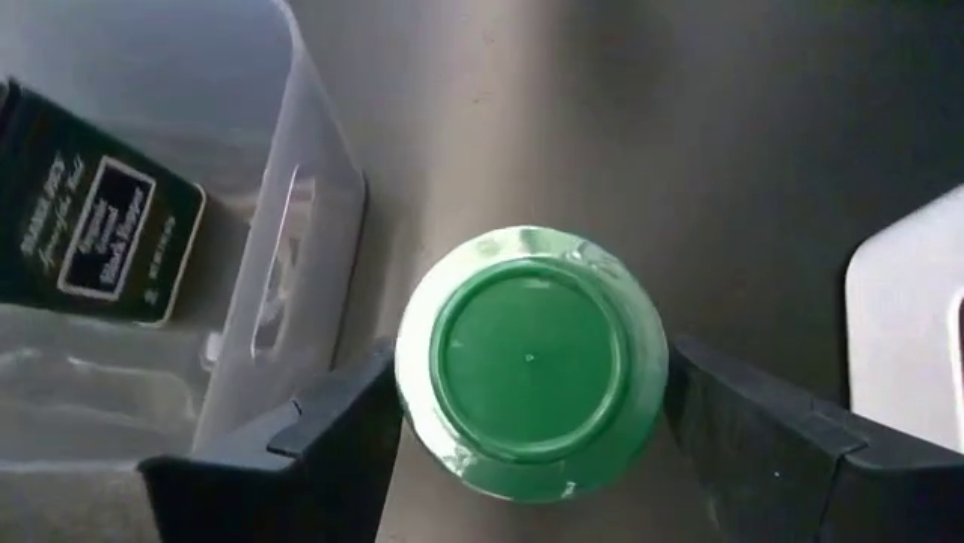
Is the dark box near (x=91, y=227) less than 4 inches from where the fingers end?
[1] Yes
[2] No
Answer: 2
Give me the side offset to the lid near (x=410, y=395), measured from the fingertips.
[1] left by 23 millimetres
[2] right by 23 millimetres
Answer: 1
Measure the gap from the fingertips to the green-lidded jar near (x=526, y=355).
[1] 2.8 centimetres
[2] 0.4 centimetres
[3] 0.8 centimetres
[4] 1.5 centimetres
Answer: 1
